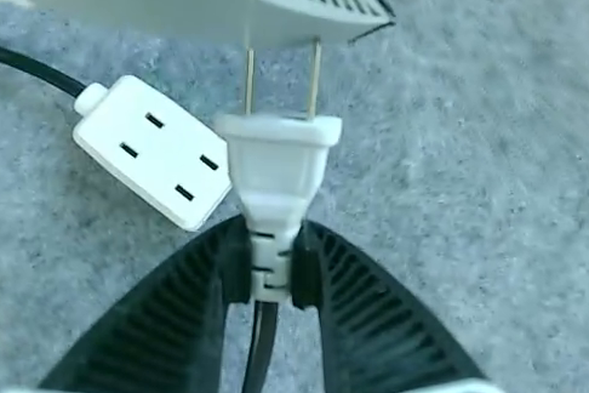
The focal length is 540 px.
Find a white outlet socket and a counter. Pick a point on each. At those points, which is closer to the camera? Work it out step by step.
White outlet socket: pixel (155, 152), depth ≈ 17.0 cm
Counter: pixel (542, 147), depth ≈ 20.5 cm
Comparison: 17.0 < 20.5
Closer to the camera: white outlet socket
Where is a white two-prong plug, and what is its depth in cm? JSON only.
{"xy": [276, 163], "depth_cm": 11.2}
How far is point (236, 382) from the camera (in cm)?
17.5
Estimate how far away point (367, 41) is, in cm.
20.7
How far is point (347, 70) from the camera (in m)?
0.204
